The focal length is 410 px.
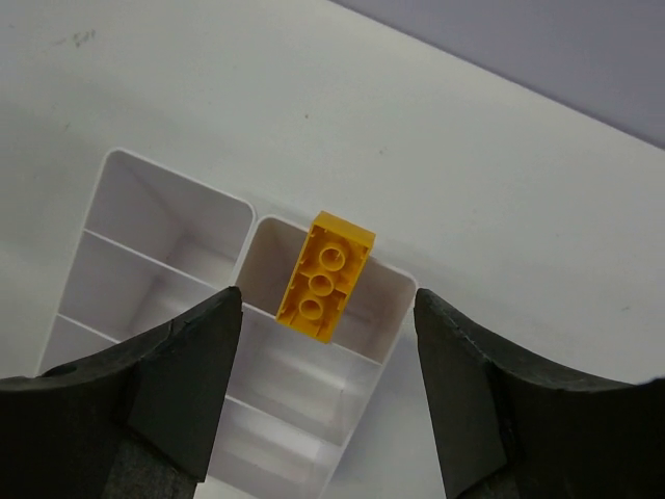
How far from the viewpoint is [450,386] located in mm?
98

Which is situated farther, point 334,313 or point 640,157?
point 640,157

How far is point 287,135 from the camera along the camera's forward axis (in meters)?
0.392

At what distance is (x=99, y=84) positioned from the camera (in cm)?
39.6

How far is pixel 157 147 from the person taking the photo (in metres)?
0.380

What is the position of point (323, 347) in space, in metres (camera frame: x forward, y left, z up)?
(0.331, 0.014, -0.081)

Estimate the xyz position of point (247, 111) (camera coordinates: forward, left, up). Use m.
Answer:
(0.397, 0.091, 0.133)

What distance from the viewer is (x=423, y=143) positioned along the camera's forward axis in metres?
0.399

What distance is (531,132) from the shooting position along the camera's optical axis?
412mm

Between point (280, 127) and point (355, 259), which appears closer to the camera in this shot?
point (355, 259)

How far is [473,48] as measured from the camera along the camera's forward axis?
415 millimetres

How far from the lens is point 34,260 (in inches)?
13.42

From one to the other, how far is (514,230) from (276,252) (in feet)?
0.762

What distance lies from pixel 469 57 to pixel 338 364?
0.340 meters

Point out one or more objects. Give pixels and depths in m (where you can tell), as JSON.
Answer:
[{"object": "yellow lego", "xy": [325, 276], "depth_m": 0.202}, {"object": "white six-compartment tray", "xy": [156, 260]}]

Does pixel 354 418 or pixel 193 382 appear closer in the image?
pixel 193 382

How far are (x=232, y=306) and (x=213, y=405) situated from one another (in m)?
0.033

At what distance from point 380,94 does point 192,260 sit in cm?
24.5
